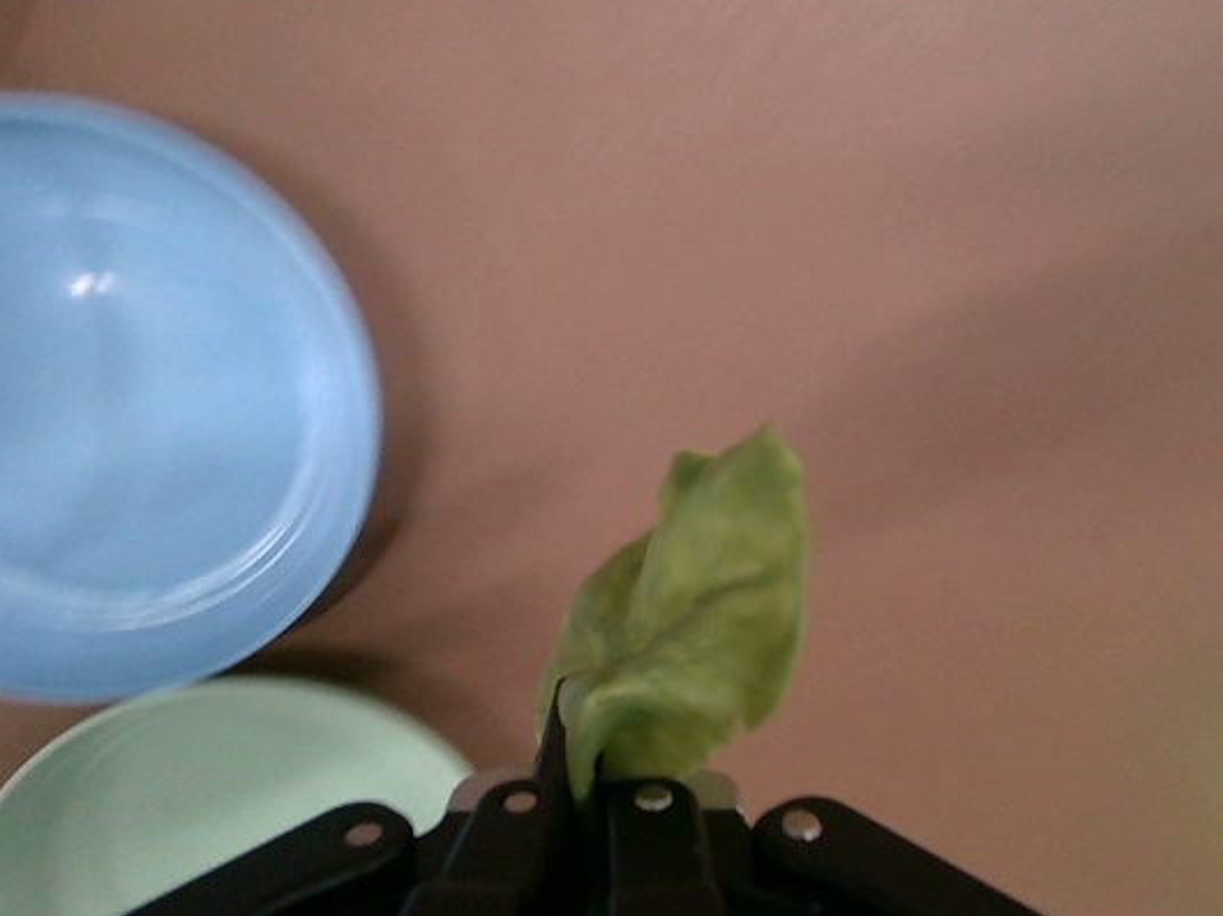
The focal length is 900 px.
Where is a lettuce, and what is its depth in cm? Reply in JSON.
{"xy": [700, 614], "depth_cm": 14.4}
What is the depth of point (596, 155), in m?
0.308
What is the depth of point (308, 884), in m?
0.098
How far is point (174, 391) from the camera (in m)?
0.294
